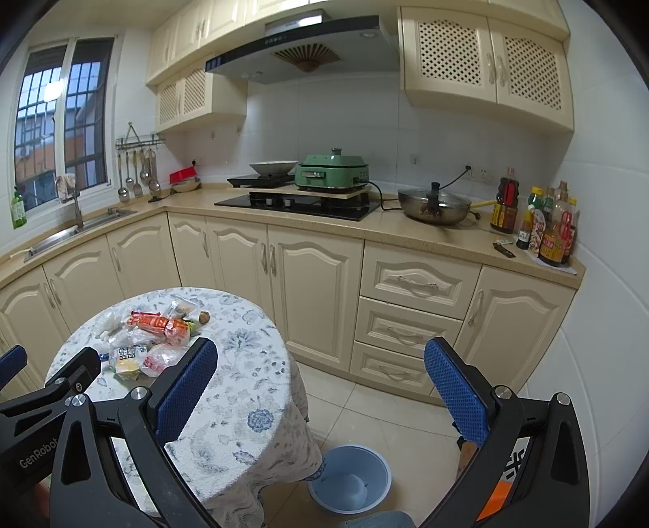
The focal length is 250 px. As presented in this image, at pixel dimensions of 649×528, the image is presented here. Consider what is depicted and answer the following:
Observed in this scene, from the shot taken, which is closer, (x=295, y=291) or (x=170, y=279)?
(x=295, y=291)

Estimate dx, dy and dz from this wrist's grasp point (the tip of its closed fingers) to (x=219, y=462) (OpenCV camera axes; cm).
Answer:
(-12.4, 20.4, 9.3)

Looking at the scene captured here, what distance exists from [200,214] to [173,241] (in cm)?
38.6

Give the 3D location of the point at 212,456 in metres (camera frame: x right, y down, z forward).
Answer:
(-0.134, 0.238, 0.228)

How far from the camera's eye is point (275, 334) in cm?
45.5

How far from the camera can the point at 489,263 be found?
24.96 inches

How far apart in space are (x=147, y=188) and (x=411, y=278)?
1956mm

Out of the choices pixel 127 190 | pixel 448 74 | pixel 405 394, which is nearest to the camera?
pixel 448 74

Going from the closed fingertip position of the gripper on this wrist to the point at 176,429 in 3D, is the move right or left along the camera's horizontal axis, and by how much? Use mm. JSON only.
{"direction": "left", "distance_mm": 52}

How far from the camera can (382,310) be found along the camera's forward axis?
0.882 metres

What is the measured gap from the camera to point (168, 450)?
8.68 inches

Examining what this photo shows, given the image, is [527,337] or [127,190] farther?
[127,190]

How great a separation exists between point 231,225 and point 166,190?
3.765 ft

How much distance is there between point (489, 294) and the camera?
0.670 metres

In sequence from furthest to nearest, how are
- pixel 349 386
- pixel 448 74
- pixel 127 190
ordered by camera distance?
1. pixel 127 190
2. pixel 349 386
3. pixel 448 74

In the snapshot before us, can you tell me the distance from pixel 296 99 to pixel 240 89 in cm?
41.6

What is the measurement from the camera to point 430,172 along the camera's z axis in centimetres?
108.7

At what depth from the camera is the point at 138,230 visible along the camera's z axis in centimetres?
115.0

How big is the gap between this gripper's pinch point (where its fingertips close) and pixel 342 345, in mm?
974

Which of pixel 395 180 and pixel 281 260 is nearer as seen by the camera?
pixel 281 260

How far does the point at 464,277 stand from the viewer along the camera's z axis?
69.5cm

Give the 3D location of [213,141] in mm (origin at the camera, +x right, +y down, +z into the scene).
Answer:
(-801, -952, 1616)

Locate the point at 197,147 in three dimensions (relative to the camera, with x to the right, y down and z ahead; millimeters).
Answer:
(-990, -977, 1710)

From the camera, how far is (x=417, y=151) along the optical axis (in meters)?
1.074

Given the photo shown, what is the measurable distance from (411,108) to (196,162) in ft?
5.473

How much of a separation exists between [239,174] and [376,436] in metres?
1.756

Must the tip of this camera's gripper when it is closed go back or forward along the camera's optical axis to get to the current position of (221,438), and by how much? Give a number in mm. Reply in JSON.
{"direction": "forward", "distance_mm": 127}
